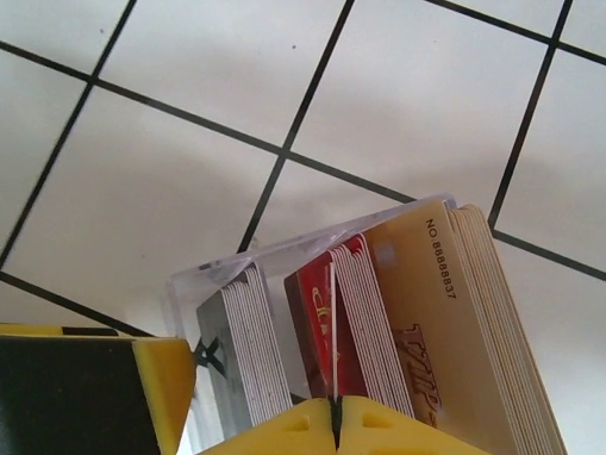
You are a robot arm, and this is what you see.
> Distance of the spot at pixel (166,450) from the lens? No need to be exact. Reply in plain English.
About 12 centimeters.
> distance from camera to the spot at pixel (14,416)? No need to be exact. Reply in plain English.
Depth: 10 centimeters.
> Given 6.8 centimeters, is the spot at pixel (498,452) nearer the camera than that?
No.
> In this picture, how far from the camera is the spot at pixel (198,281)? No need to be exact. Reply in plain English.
21 centimeters.
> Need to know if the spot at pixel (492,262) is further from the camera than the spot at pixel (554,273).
No.
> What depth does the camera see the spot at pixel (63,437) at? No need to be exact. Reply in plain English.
Somewhere near 11 centimeters.
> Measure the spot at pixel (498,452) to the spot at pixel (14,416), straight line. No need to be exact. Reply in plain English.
Best guess: 12 centimeters.
